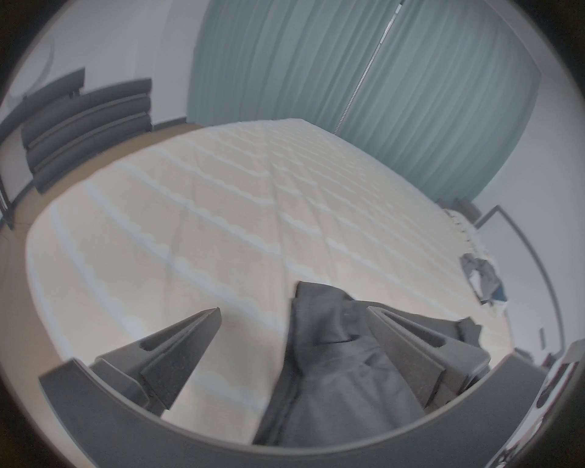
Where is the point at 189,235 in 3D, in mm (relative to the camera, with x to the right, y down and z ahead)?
(-123, 2, 172)

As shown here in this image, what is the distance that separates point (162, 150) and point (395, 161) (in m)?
1.629

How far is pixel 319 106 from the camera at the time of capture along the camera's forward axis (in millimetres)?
1095

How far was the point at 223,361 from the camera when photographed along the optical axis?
0.106 metres

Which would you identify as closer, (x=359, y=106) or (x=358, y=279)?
(x=358, y=279)

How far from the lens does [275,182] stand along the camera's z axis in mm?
306

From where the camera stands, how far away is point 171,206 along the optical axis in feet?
0.613

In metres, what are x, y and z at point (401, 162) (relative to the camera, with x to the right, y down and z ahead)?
(1.010, -0.660, 1.190)

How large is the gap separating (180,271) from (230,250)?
6.1cm

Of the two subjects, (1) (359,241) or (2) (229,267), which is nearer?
(2) (229,267)

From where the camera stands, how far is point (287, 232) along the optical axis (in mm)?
233

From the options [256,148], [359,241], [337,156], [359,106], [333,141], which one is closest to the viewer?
[359,241]

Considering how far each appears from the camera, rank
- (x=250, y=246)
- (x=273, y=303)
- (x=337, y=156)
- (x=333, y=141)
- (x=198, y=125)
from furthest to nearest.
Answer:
(x=198, y=125), (x=333, y=141), (x=337, y=156), (x=250, y=246), (x=273, y=303)

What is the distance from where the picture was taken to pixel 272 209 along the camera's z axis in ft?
0.821

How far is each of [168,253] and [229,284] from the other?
78 mm

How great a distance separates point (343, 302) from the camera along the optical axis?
0.170m

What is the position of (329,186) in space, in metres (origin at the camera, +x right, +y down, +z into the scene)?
(0.096, -0.118, 0.381)

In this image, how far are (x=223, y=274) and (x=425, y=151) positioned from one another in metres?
1.741

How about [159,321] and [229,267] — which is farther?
[229,267]

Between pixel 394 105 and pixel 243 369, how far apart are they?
5.433ft

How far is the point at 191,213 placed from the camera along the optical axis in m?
0.194

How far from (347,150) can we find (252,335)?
0.939 meters

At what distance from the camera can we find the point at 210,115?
1333 millimetres
